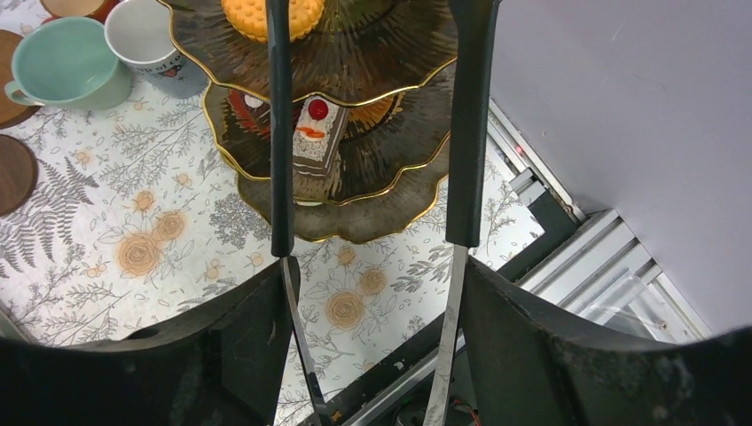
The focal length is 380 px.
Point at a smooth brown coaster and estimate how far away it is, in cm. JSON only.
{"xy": [17, 155], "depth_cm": 39.2}
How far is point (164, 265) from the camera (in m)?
0.392
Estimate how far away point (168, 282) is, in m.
0.390
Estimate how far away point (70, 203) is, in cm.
39.5
